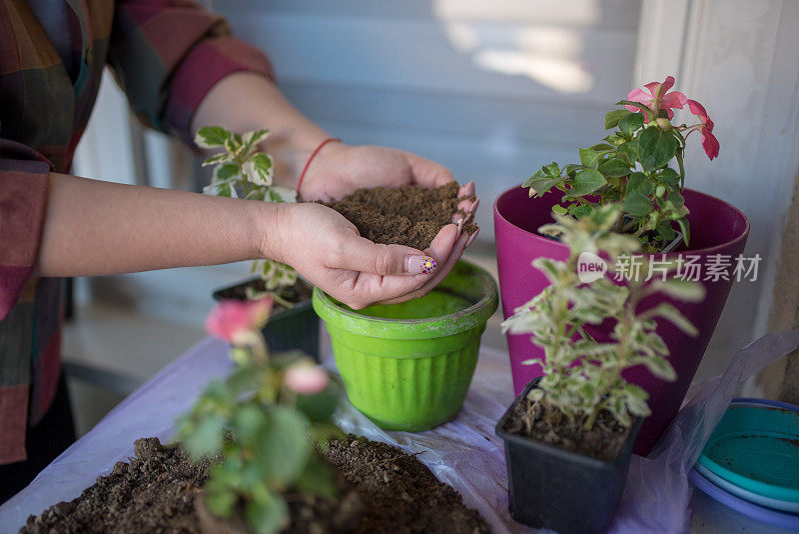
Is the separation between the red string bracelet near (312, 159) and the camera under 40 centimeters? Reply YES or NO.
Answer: NO.
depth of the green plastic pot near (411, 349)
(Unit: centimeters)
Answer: 69 centimeters.
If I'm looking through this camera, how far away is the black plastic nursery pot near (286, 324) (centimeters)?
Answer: 84 centimeters.
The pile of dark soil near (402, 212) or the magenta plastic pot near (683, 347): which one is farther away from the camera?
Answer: The pile of dark soil.
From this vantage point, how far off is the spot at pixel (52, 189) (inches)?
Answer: 24 inches.
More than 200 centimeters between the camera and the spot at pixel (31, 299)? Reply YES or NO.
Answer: NO.
